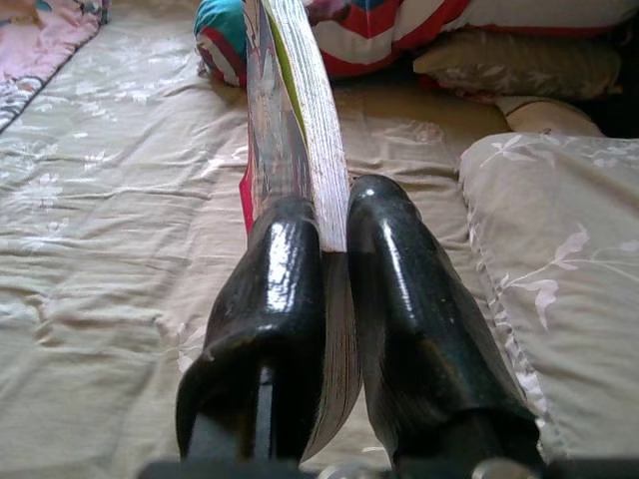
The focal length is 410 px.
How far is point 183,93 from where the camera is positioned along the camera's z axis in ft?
2.765

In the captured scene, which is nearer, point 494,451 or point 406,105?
point 494,451

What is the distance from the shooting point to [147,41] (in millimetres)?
1020

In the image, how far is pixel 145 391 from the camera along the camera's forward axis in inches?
16.00

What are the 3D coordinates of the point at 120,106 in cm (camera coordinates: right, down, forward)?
(-39.2, -25.9, 80.1)

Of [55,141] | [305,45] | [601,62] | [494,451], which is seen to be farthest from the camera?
[601,62]

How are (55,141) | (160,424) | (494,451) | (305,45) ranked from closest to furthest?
(494,451) < (305,45) < (160,424) < (55,141)

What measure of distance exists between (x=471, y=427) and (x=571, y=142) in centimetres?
66.6

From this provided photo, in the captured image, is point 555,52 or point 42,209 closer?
point 42,209

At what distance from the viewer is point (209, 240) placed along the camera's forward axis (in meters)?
0.568

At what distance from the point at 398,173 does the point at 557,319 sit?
36.7cm

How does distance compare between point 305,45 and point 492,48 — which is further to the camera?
point 492,48

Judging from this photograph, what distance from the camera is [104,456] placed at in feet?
1.189

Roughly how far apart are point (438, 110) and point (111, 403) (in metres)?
0.774

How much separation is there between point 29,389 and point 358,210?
466 millimetres

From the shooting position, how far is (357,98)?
0.852 metres

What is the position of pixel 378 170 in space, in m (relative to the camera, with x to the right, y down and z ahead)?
(0.110, -0.114, 0.697)

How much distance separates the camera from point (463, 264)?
556 millimetres

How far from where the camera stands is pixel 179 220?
592mm

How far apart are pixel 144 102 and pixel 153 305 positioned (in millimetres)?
515

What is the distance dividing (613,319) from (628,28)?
28.72 inches

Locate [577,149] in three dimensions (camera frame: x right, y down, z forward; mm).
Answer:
(383, -126, 578)

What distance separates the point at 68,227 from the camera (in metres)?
0.566
